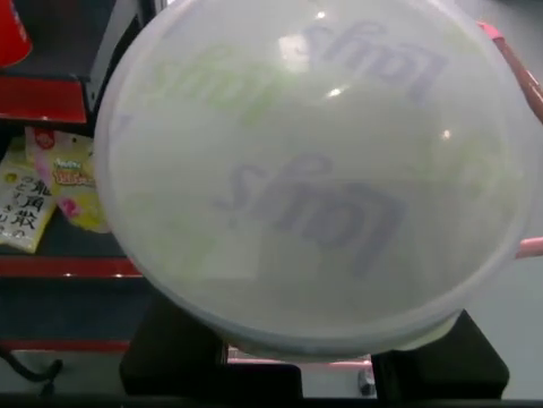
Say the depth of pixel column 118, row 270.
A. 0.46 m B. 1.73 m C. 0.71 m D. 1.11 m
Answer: C.
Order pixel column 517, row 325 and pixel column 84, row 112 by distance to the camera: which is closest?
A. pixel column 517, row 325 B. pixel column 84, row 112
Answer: B.
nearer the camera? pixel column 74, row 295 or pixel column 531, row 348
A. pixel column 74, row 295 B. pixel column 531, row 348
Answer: A.
